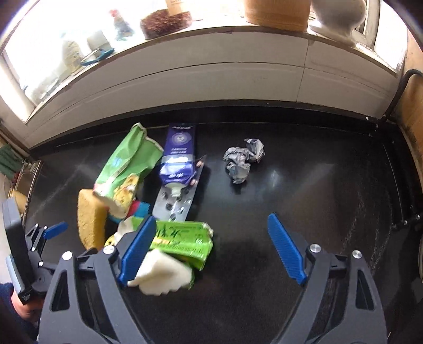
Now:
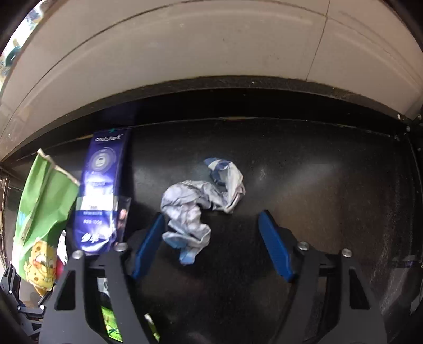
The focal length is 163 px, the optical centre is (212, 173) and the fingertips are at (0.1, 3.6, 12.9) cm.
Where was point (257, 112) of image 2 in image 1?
[270, 120]
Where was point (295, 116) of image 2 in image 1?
[291, 121]
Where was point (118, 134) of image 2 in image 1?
[188, 126]
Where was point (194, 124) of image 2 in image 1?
[235, 125]
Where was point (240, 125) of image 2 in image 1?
[261, 126]
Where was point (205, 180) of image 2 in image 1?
[245, 148]
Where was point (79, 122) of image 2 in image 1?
[154, 116]
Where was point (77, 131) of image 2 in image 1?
[151, 123]
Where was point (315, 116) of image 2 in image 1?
[303, 121]
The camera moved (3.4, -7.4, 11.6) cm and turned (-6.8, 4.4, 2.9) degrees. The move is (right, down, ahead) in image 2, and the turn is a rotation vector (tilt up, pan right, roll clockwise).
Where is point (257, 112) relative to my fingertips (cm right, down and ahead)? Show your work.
Same point in image 1: (270, 120)
Lens distortion: too large to triangulate
Depth by eye ~ 14.7 cm
Right of the camera ~ 4.4 cm
Down from the camera ~ -6.0 cm
From the fingertips = (right, down, depth) - fingertips = (4.4, -6.0, 14.7) - (0.1, 3.6, 12.9) = (4.3, -9.6, 1.8) cm
Between the fingers? no
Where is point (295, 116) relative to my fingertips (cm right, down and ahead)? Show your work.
Same point in image 1: (291, 121)
Lens distortion: too large to triangulate
Depth by eye ~ 14.4 cm
Right of the camera ~ 8.4 cm
Down from the camera ~ -5.9 cm
From the fingertips = (right, down, depth) - fingertips = (8.4, -5.9, 14.4) - (0.1, 3.6, 12.9) = (8.3, -9.5, 1.5) cm
Between the fingers? no
